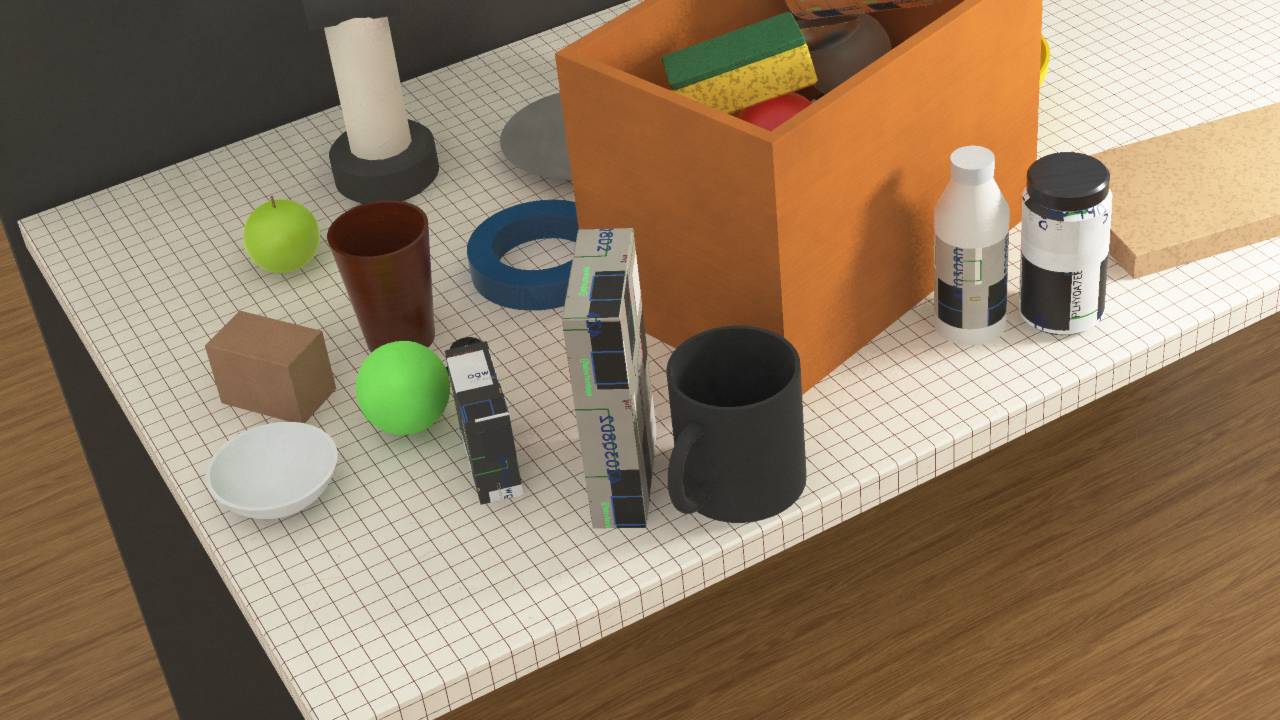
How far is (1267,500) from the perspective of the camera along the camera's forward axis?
230.0cm

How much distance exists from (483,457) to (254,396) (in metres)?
0.213

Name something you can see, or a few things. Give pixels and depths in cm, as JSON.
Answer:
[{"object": "box", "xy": [610, 377], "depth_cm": 123.1}]

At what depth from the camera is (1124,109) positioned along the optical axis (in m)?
1.654

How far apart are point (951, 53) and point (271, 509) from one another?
563mm

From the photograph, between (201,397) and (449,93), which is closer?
(201,397)

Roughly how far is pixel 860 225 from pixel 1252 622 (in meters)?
1.012

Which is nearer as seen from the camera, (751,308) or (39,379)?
(751,308)

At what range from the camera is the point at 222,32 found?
5.568 ft

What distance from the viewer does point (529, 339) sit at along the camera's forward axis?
148.3cm

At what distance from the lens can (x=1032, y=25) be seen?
144.0 cm

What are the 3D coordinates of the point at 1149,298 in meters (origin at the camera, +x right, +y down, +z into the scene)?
(0.376, -0.045, 1.452)

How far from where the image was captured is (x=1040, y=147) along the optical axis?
1.621m

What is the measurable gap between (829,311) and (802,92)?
275mm

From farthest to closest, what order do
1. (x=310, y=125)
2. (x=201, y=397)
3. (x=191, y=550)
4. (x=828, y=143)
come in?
(x=191, y=550) > (x=310, y=125) > (x=201, y=397) > (x=828, y=143)

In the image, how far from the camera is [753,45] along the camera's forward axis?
1.382 meters

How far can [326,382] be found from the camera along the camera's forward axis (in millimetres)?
1443

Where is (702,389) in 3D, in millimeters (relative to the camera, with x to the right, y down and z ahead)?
(42, 20, 1334)
